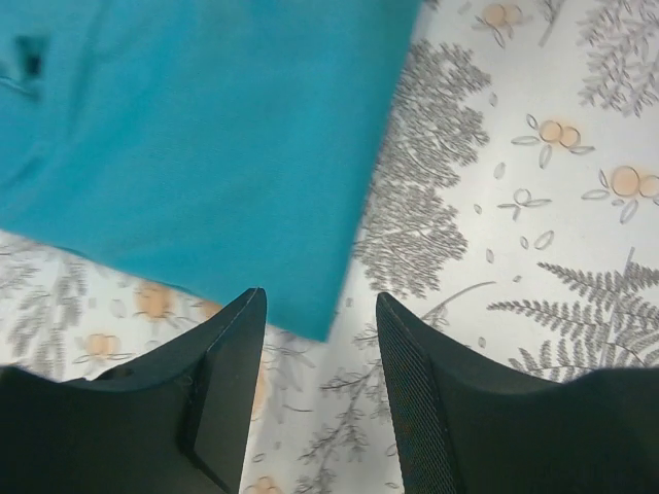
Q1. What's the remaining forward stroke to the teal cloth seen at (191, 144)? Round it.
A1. 8 centimetres.

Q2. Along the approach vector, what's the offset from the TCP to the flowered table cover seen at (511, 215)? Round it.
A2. 4 centimetres.

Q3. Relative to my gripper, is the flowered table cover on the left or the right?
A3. Right.

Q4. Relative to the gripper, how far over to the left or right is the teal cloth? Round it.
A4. Left by 6 centimetres.

